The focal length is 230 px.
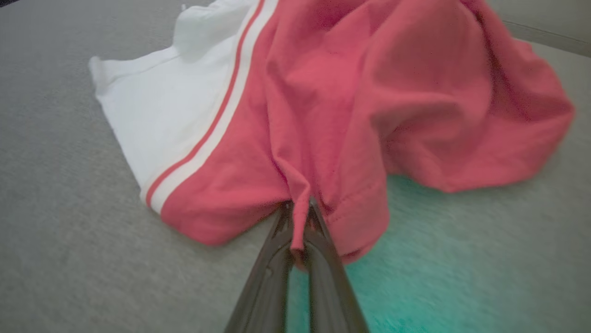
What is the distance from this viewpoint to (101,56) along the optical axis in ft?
0.628

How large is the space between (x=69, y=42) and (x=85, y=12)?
0.264 ft

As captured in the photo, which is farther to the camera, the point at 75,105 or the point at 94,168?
the point at 75,105

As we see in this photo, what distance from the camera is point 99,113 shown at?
0.504 feet

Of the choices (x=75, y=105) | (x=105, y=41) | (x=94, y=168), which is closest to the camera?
(x=94, y=168)

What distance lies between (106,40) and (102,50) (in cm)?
2.3

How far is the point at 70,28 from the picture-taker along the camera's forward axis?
9.13 inches

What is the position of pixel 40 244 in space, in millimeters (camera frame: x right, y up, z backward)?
(-130, -30, -110)

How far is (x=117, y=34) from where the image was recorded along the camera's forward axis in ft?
0.700

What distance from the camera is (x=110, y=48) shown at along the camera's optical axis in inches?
7.81

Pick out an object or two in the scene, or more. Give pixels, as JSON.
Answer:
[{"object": "red cloth", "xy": [351, 106]}]

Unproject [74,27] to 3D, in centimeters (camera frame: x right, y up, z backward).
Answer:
(-24.2, 17.2, -23.2)

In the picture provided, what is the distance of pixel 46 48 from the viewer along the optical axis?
0.211 metres

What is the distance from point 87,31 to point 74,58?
5.7 cm

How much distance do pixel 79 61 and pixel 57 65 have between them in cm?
2.2

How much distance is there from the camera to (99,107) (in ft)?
0.514

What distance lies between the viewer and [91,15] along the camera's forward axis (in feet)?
0.811

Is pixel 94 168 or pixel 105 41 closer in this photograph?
pixel 94 168
